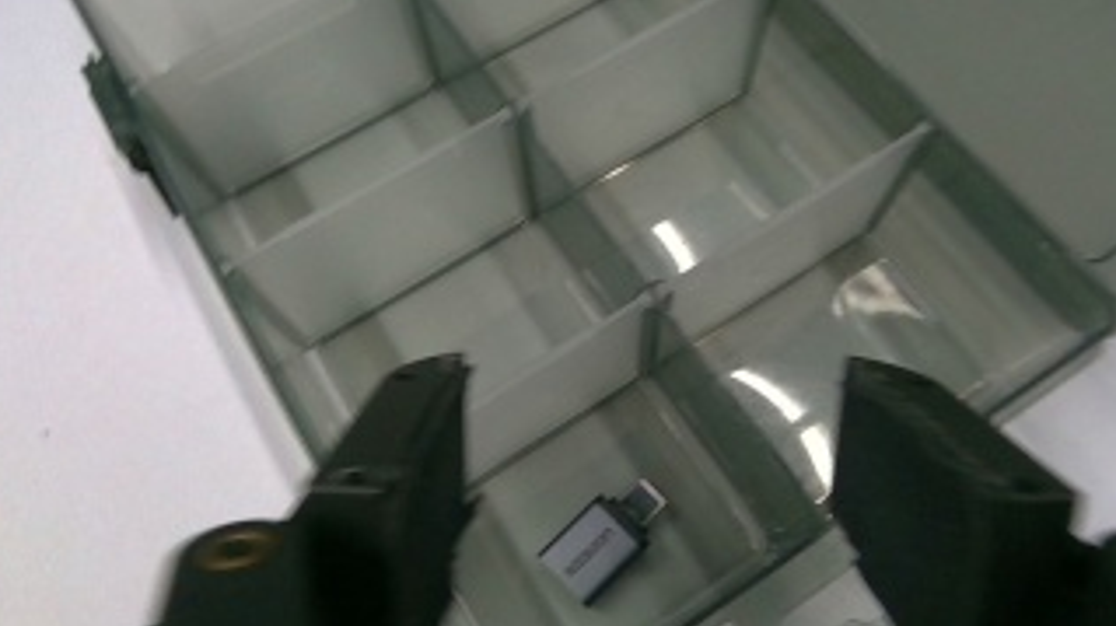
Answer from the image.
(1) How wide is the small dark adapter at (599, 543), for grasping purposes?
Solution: Somewhere near 1.4 centimetres.
